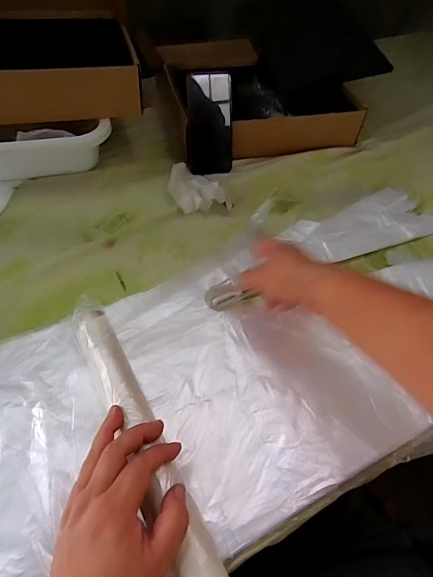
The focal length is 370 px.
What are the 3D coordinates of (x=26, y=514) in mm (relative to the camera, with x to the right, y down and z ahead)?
(-173, 206, 339)

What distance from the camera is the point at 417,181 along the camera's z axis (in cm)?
70.1

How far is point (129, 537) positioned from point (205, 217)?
452 millimetres

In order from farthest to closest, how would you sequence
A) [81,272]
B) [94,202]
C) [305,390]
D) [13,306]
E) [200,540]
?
[94,202] > [81,272] > [13,306] > [305,390] > [200,540]

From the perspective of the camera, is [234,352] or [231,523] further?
[234,352]

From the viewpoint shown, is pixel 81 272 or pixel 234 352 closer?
pixel 234 352

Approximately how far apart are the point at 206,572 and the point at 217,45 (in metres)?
0.941

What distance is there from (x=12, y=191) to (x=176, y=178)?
280 mm

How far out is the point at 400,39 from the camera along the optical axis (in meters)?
1.069

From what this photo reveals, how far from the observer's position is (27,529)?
0.332 meters

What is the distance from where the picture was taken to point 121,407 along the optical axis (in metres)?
0.370

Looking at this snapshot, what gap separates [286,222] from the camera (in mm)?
615

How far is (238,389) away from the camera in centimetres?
42.6

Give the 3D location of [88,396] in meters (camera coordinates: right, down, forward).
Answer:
(-0.137, 0.116, 0.400)

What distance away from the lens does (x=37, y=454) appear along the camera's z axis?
368 mm

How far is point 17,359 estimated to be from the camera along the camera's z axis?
0.428 m

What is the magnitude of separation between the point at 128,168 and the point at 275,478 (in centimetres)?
56.5

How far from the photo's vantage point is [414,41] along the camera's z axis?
1.058 m

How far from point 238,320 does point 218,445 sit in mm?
153

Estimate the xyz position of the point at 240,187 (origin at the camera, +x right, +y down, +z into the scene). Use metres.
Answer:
(0.041, -0.177, 0.656)

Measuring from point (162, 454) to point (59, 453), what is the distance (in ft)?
0.369

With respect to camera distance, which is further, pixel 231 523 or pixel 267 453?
pixel 267 453

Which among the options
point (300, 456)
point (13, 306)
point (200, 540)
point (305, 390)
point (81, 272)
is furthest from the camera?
point (81, 272)
